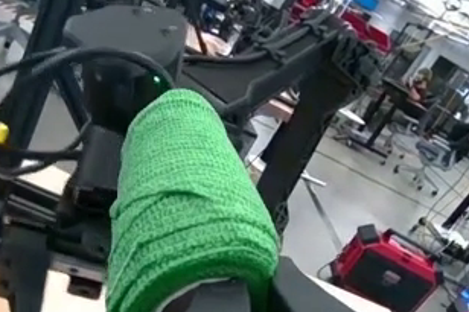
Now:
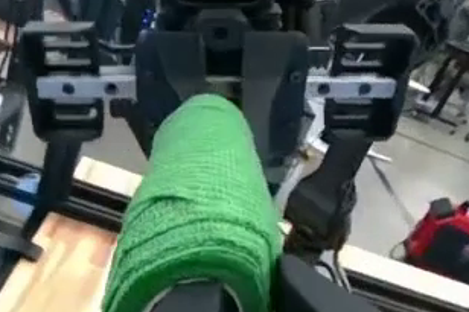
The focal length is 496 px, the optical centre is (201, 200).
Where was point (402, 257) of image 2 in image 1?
[328, 278]
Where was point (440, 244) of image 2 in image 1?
[364, 267]
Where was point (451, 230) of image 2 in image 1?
[374, 255]
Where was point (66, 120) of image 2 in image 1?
moved
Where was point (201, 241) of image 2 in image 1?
moved
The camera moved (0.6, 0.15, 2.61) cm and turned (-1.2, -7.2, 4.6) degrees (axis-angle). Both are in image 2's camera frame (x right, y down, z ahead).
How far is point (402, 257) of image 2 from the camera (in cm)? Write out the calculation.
In image 1: (328, 278)
Lens distortion: small
With the camera's turn undone = (328, 278) rotated by (1.2, 7.2, -4.6) degrees = (402, 257)
Parallax in x = 402 − 402 = 0 px, too small to triangulate
Depth ≈ 267.6 cm
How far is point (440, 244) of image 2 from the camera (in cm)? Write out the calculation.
In image 1: (364, 267)
Lens distortion: small
With the camera's turn undone = (364, 267) rotated by (1.2, 7.2, -4.6) degrees = (441, 243)
Parallax in x = 441 − 440 = 1 px, too small to triangulate
Depth ≈ 252.6 cm
